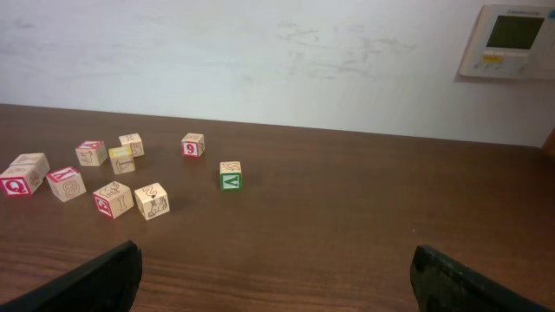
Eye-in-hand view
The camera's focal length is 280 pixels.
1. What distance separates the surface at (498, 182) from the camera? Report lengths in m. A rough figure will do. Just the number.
0.48
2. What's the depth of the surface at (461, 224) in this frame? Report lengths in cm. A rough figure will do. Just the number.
38
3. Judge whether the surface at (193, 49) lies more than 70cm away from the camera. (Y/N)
N
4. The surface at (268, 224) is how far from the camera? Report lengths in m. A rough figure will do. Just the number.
0.35
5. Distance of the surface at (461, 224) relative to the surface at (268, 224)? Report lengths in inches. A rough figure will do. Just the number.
10
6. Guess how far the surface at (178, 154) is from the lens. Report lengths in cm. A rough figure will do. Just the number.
49
